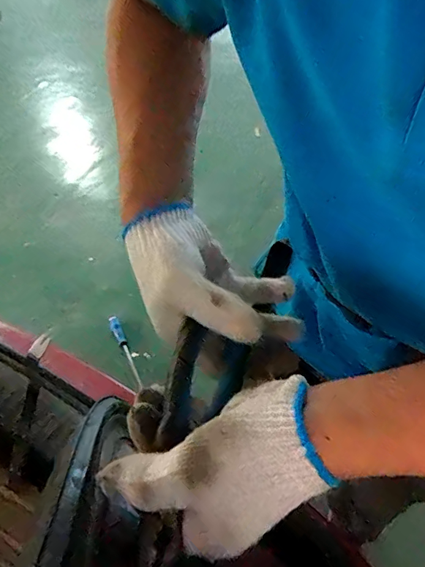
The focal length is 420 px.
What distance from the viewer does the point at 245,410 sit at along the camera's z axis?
23.7 cm

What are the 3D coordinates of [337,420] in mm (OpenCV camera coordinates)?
(65, 71, 220)

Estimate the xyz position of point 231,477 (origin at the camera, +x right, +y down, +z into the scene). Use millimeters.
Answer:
(9, 99, 215)

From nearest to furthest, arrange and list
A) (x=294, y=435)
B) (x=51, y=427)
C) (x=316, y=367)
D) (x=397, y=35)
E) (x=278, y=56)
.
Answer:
(x=397, y=35), (x=294, y=435), (x=278, y=56), (x=316, y=367), (x=51, y=427)

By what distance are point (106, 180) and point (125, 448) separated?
2.179 m

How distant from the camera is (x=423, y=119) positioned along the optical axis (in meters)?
0.189

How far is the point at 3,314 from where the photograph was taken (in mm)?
1605

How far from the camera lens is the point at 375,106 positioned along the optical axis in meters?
0.211

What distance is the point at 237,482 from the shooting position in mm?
215

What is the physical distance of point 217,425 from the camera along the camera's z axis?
23.1 centimetres

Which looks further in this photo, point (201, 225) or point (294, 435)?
point (201, 225)

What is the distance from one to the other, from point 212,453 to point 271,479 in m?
0.032

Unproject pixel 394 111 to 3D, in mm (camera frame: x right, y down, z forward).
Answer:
(87, -82, 202)

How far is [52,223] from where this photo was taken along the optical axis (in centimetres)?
216.7

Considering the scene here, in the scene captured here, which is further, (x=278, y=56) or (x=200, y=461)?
(x=278, y=56)

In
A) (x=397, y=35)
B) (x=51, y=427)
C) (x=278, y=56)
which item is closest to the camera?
(x=397, y=35)

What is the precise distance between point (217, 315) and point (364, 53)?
0.170 meters

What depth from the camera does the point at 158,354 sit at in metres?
1.524

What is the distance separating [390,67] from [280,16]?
0.073 metres

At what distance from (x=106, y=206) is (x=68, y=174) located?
0.296 metres

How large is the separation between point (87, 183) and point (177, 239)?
6.952 feet

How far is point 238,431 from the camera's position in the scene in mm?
223

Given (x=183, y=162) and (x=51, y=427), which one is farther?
(x=51, y=427)
